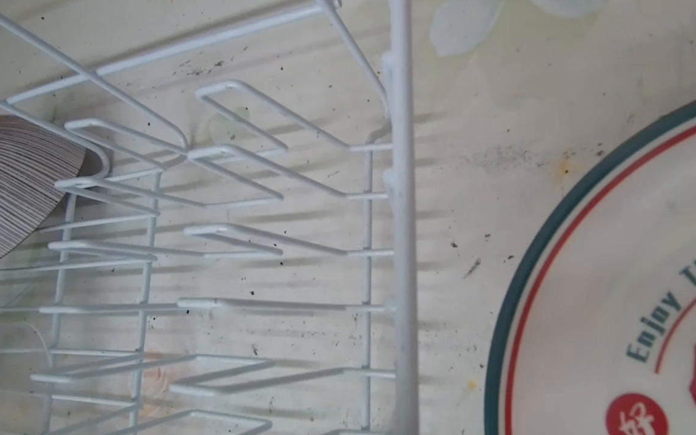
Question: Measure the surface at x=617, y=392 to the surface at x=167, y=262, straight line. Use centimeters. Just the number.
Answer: 26.8

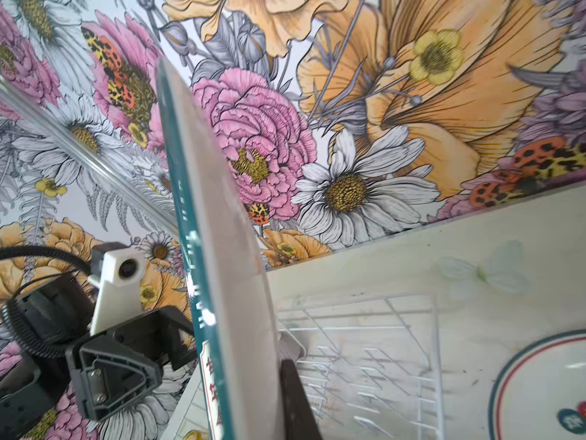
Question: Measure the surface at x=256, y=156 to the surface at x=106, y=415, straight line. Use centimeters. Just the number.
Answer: 47.7

